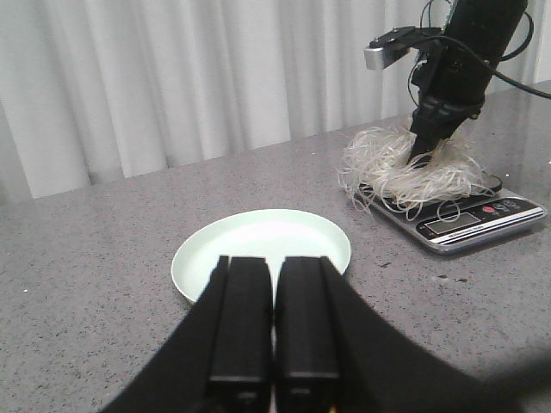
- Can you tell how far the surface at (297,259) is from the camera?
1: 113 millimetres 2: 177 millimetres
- 1
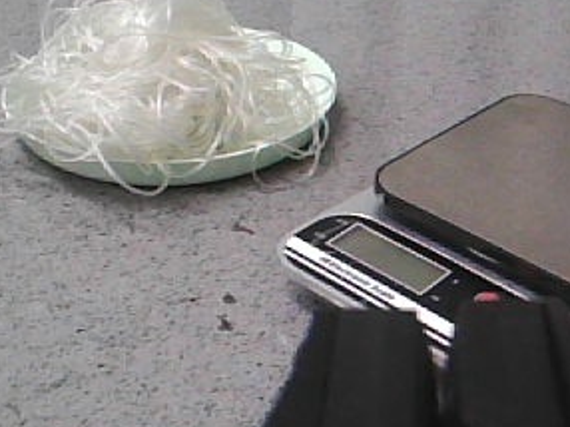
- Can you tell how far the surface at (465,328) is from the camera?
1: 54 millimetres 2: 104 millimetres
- 2
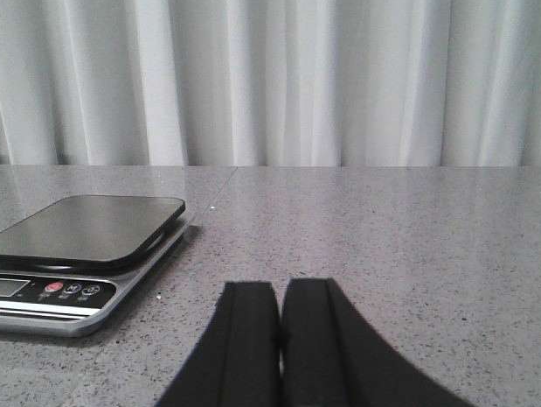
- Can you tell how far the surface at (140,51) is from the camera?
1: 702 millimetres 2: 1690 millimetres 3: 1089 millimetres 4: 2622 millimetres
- 1
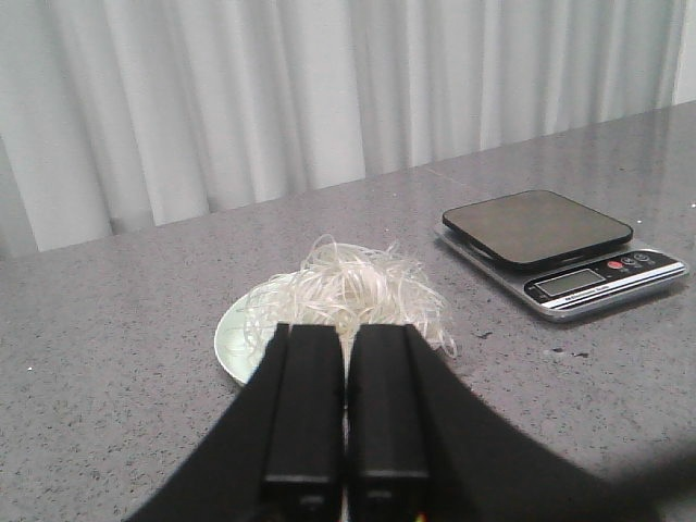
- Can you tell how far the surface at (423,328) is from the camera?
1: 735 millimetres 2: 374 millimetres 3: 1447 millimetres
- 2
